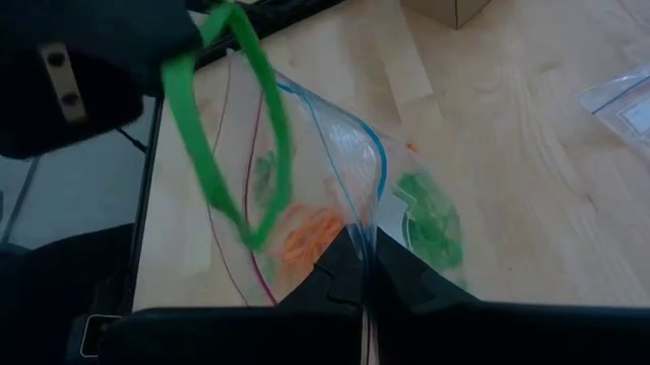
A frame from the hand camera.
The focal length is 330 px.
Suppose a hand presses on the camera-view right side of the white label at pixel (635,111) and shoves it sideways; will the white label at pixel (635,111) go toward the gripper or away from the gripper? toward the gripper
Is the white label at pixel (635,111) neither right of the centre nor in the exact middle of the photo? no
